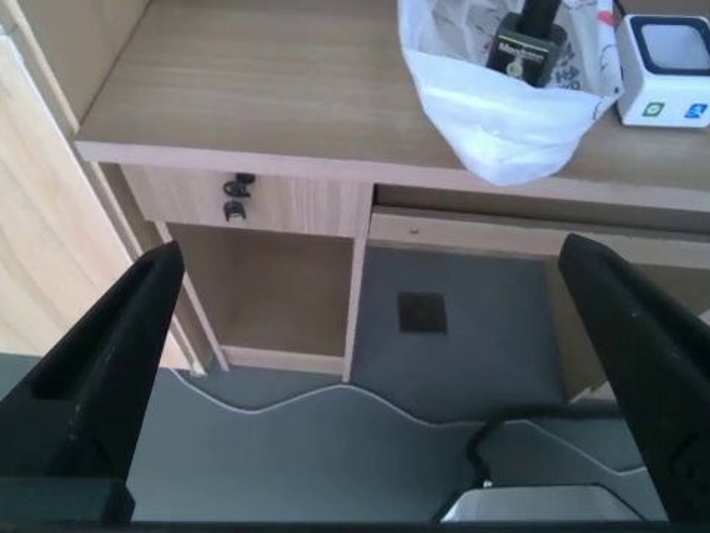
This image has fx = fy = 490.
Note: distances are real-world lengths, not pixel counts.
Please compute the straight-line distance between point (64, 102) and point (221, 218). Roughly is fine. It's about 21 centimetres.
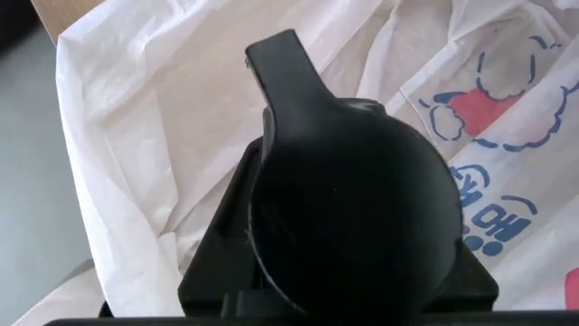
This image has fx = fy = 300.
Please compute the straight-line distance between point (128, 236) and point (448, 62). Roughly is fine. It's about 23 centimetres.
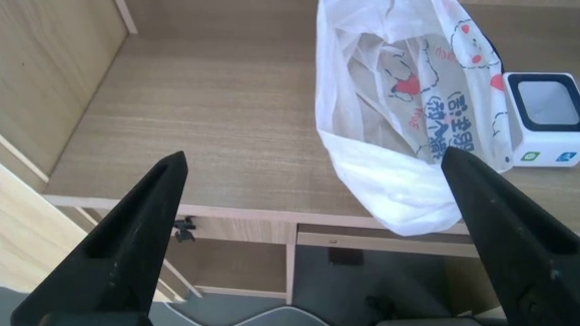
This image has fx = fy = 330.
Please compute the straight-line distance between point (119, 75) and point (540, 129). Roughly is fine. It's about 60 centimetres.
